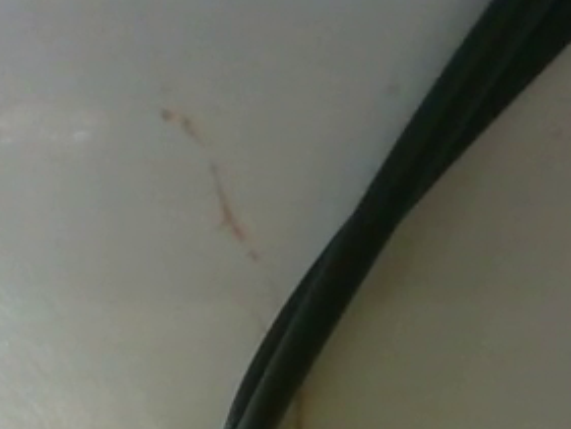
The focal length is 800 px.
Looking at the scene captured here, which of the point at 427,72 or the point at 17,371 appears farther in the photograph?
the point at 17,371

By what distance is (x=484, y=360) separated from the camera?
7.3 cm

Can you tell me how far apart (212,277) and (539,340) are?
0.029 meters

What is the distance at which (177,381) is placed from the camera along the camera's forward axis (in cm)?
7.8

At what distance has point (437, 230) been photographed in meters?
0.065

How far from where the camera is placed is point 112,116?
0.204 feet

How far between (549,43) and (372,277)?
0.023m

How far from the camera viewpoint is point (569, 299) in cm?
6.8

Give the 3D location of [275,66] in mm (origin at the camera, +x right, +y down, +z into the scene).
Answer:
(-1, -11, 59)

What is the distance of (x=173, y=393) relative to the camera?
79 mm

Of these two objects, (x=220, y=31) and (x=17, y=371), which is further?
(x=17, y=371)

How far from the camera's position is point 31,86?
61 millimetres

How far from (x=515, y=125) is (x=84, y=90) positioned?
1.26 inches

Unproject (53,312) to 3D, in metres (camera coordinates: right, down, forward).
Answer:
(-0.022, 0.009, 0.074)

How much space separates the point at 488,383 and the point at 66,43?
47 millimetres

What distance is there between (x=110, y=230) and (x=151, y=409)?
0.022 metres

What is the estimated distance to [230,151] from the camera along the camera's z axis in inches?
2.48

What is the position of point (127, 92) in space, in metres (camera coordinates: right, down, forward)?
(-0.012, -0.009, 0.061)

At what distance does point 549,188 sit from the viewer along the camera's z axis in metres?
0.063
